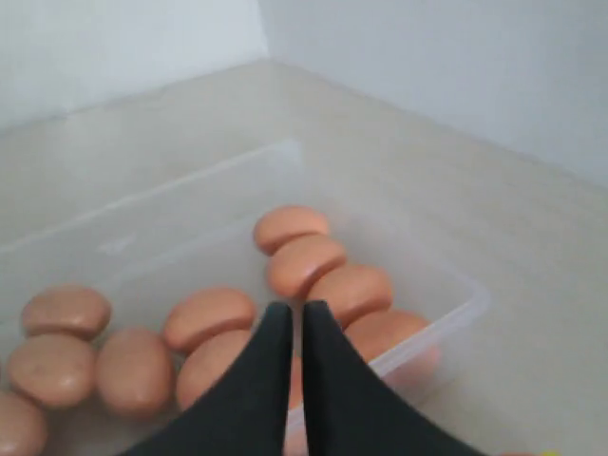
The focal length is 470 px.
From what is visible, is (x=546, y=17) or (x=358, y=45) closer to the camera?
(x=546, y=17)

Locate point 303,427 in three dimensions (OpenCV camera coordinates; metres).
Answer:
(0.000, 0.096, 0.207)

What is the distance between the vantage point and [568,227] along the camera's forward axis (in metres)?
0.381

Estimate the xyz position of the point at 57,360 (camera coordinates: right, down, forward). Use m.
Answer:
(-0.139, 0.087, 0.269)

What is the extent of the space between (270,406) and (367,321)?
0.199 meters

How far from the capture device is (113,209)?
1.197 ft

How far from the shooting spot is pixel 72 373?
26.6 centimetres

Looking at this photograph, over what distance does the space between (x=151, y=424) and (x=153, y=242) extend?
162 millimetres

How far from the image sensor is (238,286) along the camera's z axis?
1.198ft

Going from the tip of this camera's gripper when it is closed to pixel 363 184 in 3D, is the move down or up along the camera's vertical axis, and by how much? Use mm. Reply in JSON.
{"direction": "up", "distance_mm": 56}

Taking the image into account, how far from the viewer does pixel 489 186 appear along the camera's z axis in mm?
448

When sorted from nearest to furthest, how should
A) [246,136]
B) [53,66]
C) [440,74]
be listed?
[440,74], [246,136], [53,66]

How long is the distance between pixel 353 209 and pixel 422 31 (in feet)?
0.954

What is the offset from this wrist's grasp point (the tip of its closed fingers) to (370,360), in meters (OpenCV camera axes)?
(0.035, 0.046, 0.120)

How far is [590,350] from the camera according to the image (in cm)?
28.0

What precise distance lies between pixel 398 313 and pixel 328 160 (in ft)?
0.980

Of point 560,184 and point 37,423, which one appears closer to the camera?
point 37,423

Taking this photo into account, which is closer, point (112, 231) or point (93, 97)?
point (112, 231)

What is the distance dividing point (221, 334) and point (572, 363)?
204mm

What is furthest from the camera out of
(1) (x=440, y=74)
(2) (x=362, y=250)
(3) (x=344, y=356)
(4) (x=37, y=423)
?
(1) (x=440, y=74)

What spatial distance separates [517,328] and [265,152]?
242mm

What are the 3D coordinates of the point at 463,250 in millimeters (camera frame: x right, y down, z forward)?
(128, 33, 373)

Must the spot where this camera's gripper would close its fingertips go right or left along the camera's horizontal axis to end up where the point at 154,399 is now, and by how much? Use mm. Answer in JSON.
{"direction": "left", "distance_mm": 80}

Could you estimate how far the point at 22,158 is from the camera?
66.7 centimetres

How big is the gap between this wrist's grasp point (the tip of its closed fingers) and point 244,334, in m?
0.160

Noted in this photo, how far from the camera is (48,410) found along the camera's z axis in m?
0.271

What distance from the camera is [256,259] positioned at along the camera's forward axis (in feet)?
1.286
